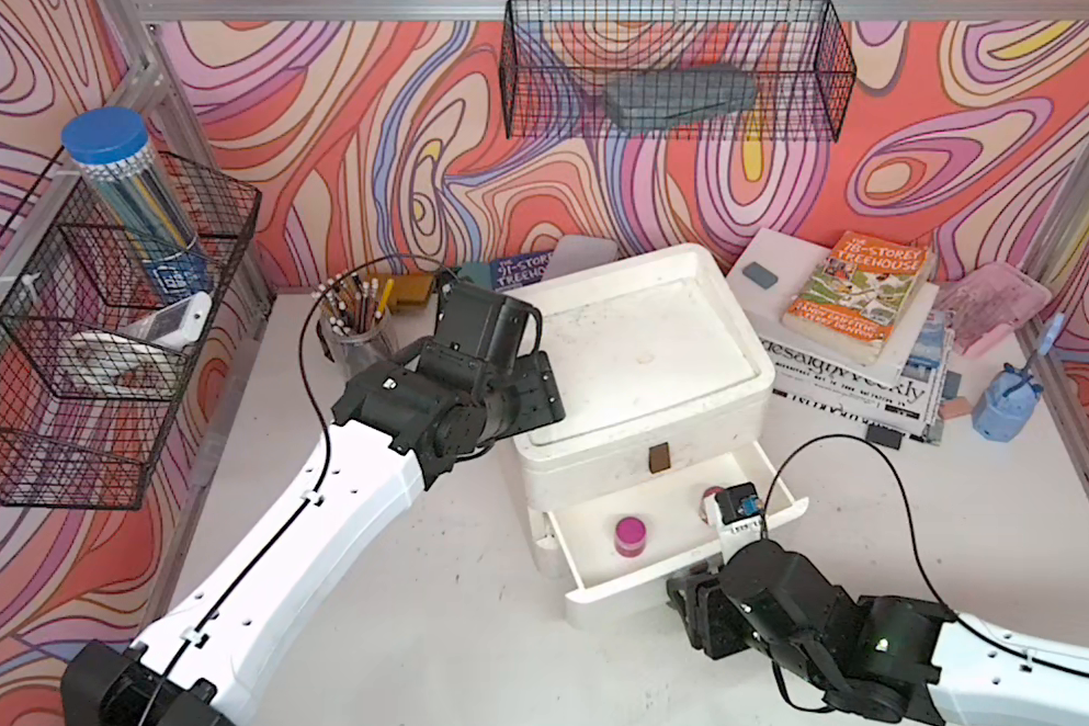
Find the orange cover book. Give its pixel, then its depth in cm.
(858, 293), 105.0 cm
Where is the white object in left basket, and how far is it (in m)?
(143, 356), 0.721 m
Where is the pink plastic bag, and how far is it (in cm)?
(979, 305), 119.3 cm
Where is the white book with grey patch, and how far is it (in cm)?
(767, 274), 111.7 cm
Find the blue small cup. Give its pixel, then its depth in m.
(1005, 397), 1.002 m
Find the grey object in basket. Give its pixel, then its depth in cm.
(692, 89), 101.9 cm
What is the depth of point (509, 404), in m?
0.676
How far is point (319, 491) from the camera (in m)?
0.487
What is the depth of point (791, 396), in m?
1.099
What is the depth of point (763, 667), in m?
0.876
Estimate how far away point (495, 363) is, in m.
0.607
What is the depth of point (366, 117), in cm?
104.8
